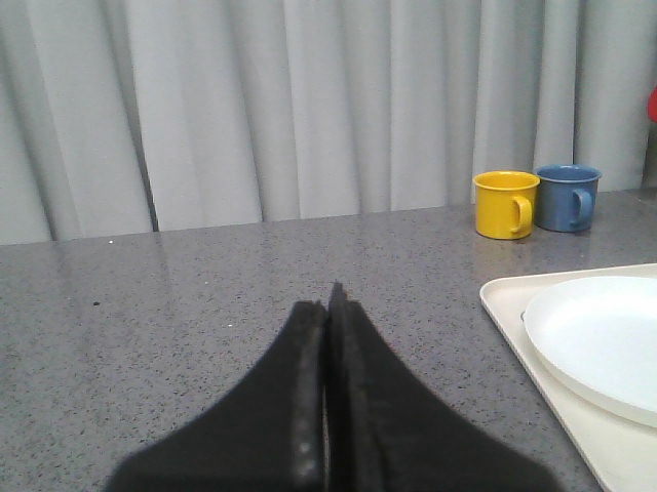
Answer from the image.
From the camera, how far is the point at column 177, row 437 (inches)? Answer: 2.5
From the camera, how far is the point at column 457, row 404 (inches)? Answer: 14.3
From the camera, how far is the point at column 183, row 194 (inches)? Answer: 28.7
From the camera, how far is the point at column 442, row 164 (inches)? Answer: 29.3
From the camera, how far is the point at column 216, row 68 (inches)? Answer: 26.5
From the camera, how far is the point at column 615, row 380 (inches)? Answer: 14.5
